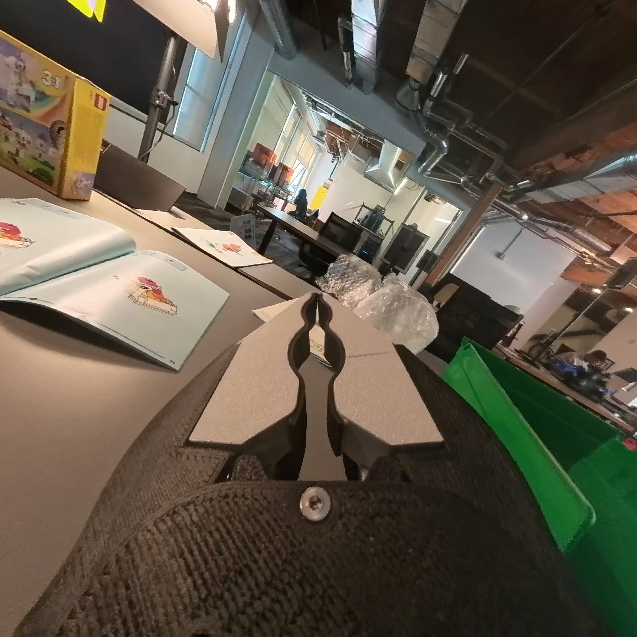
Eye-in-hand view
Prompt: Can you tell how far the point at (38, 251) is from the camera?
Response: 22.1 centimeters

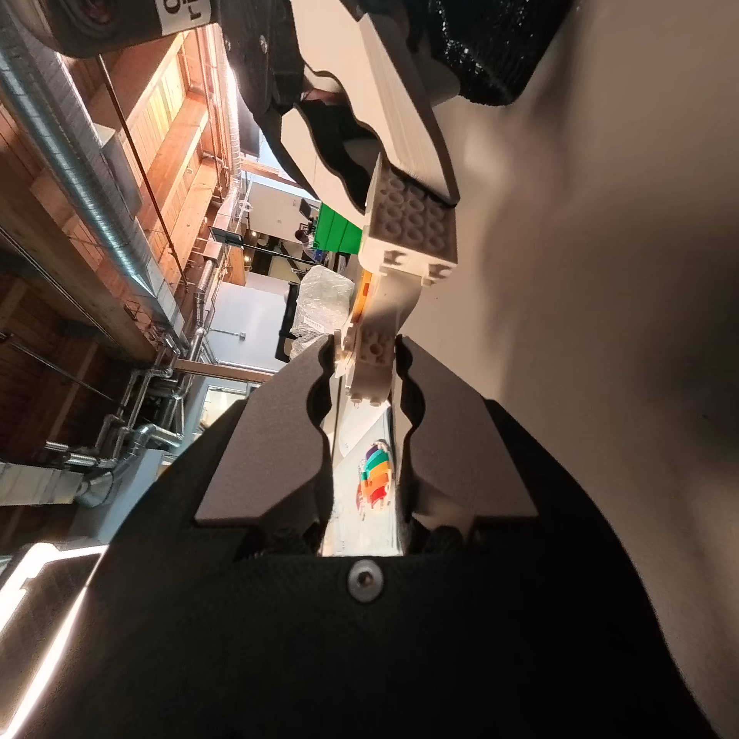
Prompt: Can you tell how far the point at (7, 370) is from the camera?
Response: 296.1 centimeters

